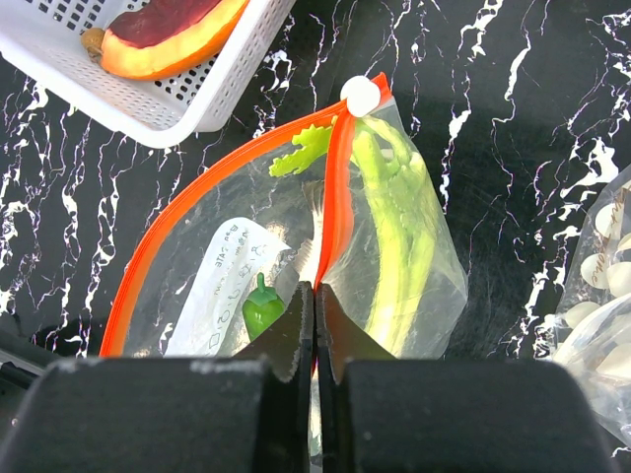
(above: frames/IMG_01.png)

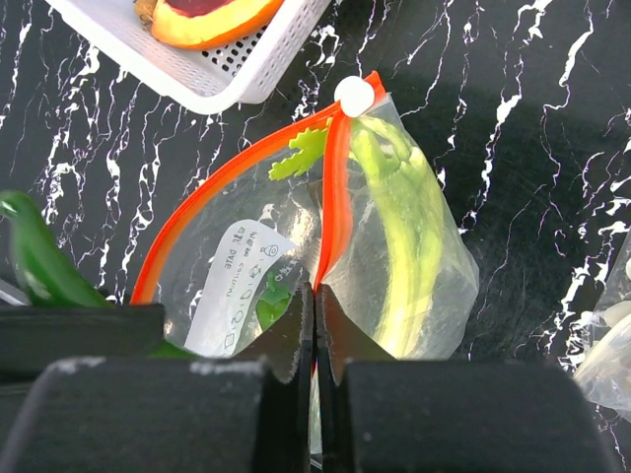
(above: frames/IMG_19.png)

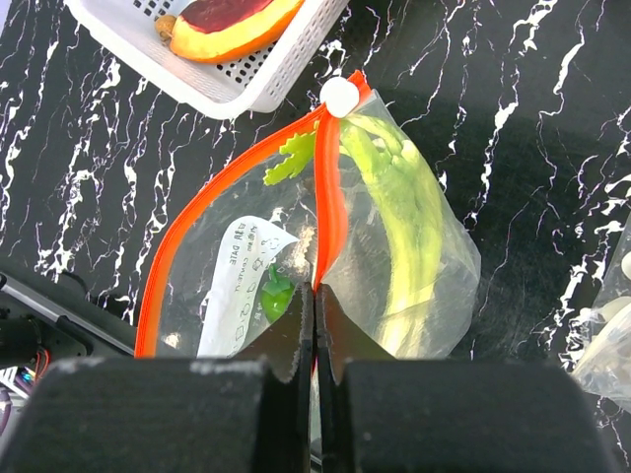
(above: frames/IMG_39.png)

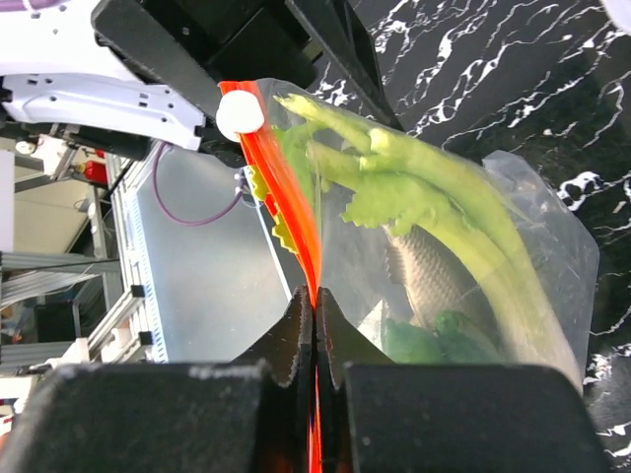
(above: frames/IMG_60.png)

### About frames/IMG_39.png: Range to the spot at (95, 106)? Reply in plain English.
51.6 cm from the camera.

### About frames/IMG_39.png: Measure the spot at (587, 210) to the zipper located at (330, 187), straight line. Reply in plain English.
roughly 32.6 cm

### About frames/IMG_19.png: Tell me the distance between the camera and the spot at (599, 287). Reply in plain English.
Looks like 32.1 cm.

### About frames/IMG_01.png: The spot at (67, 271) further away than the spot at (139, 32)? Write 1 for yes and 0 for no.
1

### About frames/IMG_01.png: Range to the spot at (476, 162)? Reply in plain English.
It's about 35.1 cm away.

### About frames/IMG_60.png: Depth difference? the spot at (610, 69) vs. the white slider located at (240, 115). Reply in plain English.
It's 20.1 cm farther away.

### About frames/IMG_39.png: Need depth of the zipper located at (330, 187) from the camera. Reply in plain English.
The camera is 10.9 cm from the zipper located at (330, 187).

